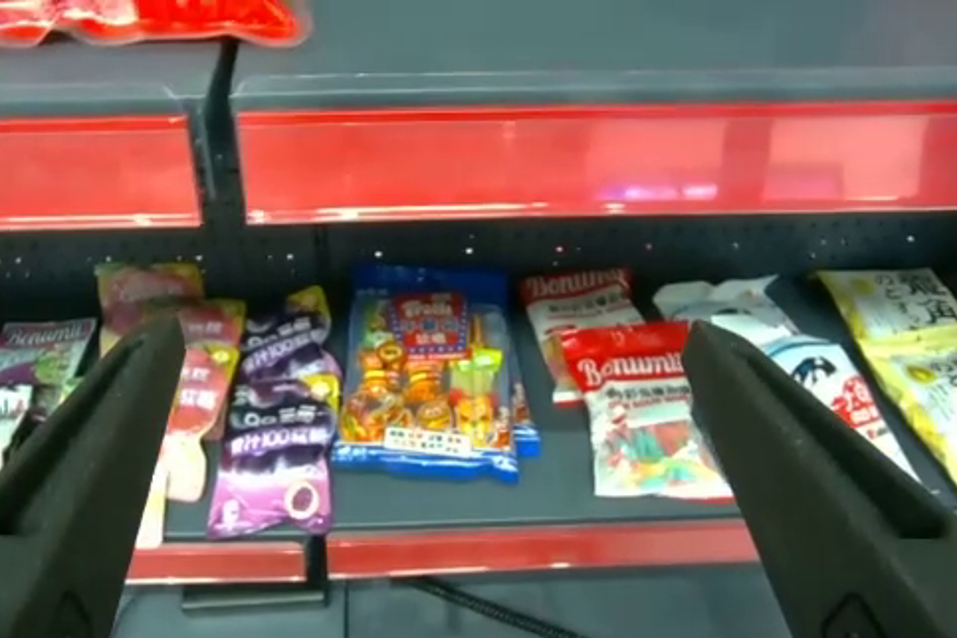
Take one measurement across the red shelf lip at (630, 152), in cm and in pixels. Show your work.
Actual span ~ 3.6 cm
Edges: (630, 106), (631, 213)
Span in the image = sqrt((631 - 630)**2 + (213 - 106)**2) = 107 px
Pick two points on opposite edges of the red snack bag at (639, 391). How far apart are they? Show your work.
Actual span ~ 15.4 cm
Edges: (624, 325), (663, 493)
Span in the image = sqrt((663 - 624)**2 + (493 - 325)**2) = 172 px
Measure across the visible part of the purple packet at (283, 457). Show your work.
Actual span ~ 9.0 cm
Edges: (222, 453), (325, 460)
Span in the image = sqrt((325 - 222)**2 + (460 - 453)**2) = 103 px
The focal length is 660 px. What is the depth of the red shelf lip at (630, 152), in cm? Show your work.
Distance from the camera = focal length * actual span / span in the image = 660 * 3.6 / 107 = 22.2 cm
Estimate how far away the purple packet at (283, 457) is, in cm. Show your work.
Distance from the camera = focal length * actual span / span in the image = 660 * 9.0 / 103 = 57.7 cm
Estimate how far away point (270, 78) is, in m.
0.215
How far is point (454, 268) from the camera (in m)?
0.640
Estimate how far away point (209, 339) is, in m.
0.605
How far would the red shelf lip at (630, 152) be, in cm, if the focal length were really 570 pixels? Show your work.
Distance from the camera = focal length * actual span / span in the image = 570 * 3.6 / 107 = 19.2 cm
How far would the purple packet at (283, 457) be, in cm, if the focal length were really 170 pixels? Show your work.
Distance from the camera = focal length * actual span / span in the image = 170 * 9.0 / 103 = 14.9 cm
